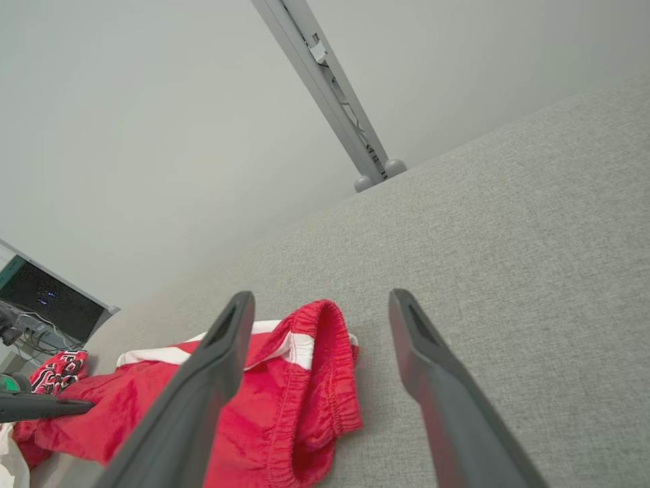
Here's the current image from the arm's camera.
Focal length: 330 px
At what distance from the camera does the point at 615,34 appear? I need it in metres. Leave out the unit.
0.522
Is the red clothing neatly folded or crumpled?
It is crumpled, with loose folds and bunched fabric.
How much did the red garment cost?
Can't tell from the photo.
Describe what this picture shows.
A gripper's two dark grey fingers reach over a grey fabric-like surface where red clothing with white trim lies, with a pale wall, a metal post and some equipment beyond.
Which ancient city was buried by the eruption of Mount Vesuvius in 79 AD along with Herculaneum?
Pompeii was buried by that eruption.
